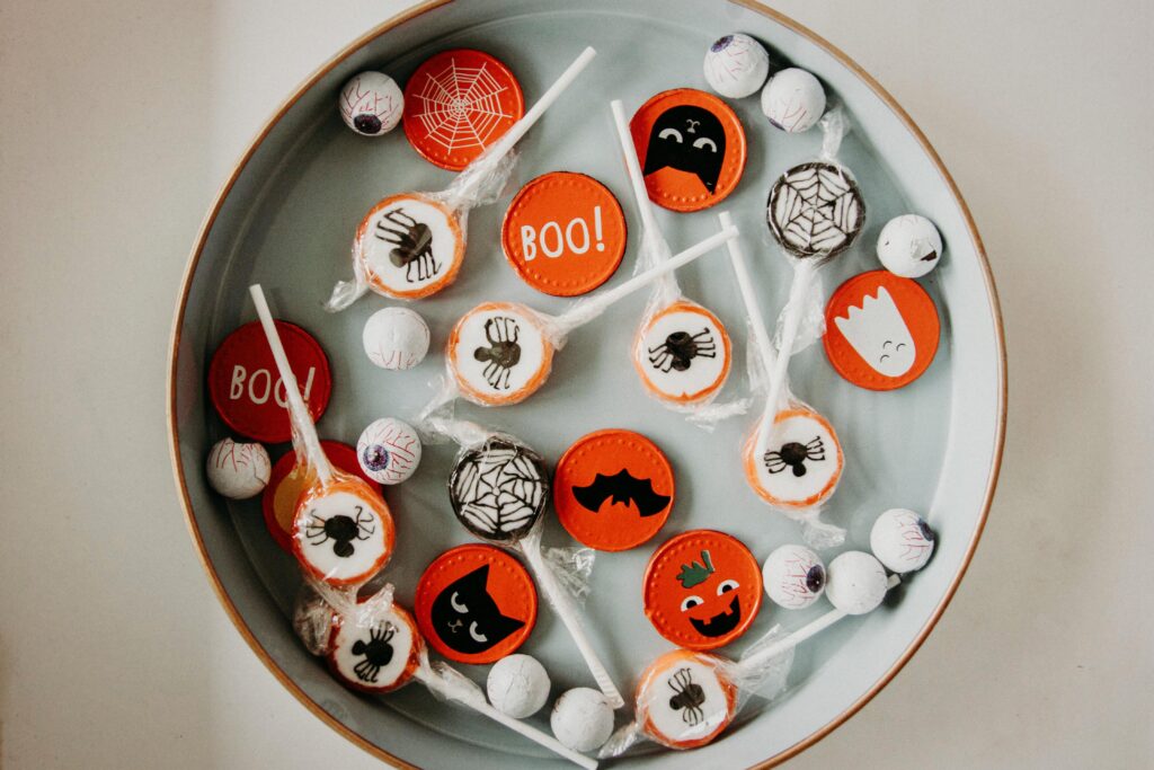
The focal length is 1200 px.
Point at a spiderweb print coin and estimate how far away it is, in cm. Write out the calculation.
Location: (460, 106)
Edges: (414, 148), (505, 65)
Size in the image = √((505 - 414)² + (148 - 65)²) = 123 px
Physical size ≈ 4.0 cm
Depth = focal length · physical size / size in the image = 1200 · 4.0 / 123 = 39.0 cm
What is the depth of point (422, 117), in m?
0.385
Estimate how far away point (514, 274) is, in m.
0.389
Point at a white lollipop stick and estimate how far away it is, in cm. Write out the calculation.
Location: (292, 390)
Edges: (253, 284), (327, 480)
Size in the image = √((327 - 253)² + (480 - 284)²) = 210 px
Physical size ≈ 6.6 cm
Depth = focal length · physical size / size in the image = 1200 · 6.6 / 210 = 37.7 cm
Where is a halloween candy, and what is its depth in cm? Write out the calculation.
Location: (434, 220)
Edges: (330, 309), (593, 55)
Size in the image = √((593 - 330)² + (309 - 55)²) = 366 px
Physical size ≈ 11.6 cm
Depth = focal length · physical size / size in the image = 1200 · 11.6 / 366 = 38.0 cm
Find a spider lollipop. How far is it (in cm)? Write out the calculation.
Location: (328, 493)
Edges: (254, 285), (361, 583)
Size in the image = √((361 - 254)² + (583 - 285)²) = 317 px
Physical size ≈ 9.9 cm
Depth = focal length · physical size / size in the image = 1200 · 9.9 / 317 = 37.5 cm
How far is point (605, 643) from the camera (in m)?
0.394
